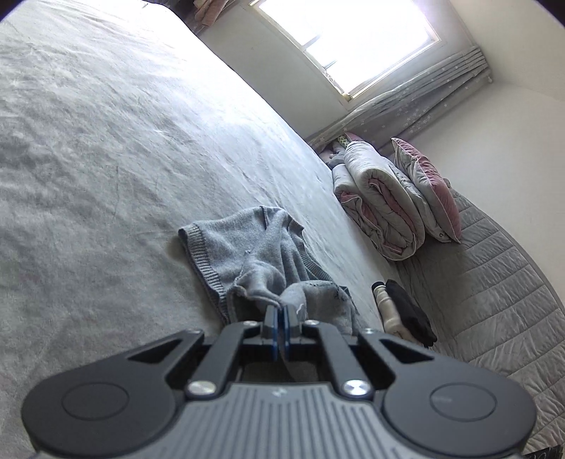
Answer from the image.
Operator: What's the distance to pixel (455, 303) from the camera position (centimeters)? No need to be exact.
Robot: It's about 94 centimeters away.
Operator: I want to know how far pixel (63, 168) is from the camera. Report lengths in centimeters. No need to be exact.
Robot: About 16 centimeters.
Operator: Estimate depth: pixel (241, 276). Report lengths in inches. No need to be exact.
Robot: Pixel (241, 276) sits about 10 inches away.
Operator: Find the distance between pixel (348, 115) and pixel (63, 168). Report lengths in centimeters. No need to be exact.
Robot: Around 238 centimeters.
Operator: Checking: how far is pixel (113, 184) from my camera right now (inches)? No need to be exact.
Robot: Somewhere near 8 inches.
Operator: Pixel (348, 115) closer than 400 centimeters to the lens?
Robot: Yes.
